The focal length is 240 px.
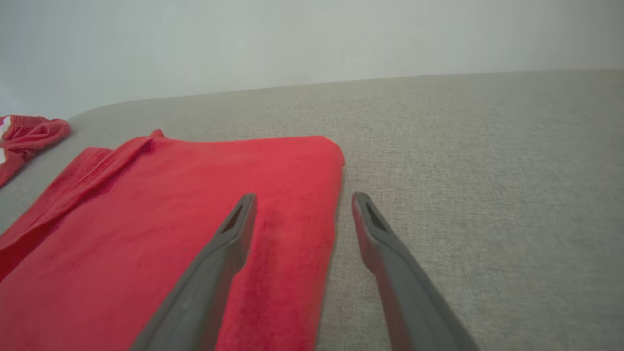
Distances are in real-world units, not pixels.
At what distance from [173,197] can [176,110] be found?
0.245m

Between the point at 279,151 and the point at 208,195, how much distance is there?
0.056 metres

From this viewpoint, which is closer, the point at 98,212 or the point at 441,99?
the point at 98,212

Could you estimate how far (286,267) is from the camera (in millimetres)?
114

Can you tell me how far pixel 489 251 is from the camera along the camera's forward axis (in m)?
0.126

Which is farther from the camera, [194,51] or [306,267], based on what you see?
[194,51]

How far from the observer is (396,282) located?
7.0cm

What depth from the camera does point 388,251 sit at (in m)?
0.080

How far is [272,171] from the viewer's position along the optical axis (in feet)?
0.517

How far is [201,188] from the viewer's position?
0.511 feet

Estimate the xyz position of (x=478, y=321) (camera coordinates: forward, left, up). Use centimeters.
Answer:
(10.7, -7.7, -5.9)

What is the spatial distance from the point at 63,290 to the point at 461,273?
205 millimetres

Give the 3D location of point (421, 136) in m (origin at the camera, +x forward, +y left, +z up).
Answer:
(0.201, -0.091, 0.049)

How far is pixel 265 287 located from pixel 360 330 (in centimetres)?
5.0

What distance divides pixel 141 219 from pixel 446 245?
7.10 inches

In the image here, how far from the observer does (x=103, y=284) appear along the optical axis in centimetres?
11.5

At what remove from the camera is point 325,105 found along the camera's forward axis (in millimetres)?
274

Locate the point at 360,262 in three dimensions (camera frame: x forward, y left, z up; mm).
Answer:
(134, -27, -39)

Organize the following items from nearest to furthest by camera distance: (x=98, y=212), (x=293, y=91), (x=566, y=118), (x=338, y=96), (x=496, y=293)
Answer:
1. (x=496, y=293)
2. (x=98, y=212)
3. (x=566, y=118)
4. (x=338, y=96)
5. (x=293, y=91)

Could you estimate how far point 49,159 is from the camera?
30.4cm

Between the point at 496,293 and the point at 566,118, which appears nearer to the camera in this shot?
the point at 496,293

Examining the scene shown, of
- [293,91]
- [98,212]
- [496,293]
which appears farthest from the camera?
[293,91]

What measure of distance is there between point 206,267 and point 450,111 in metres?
0.244
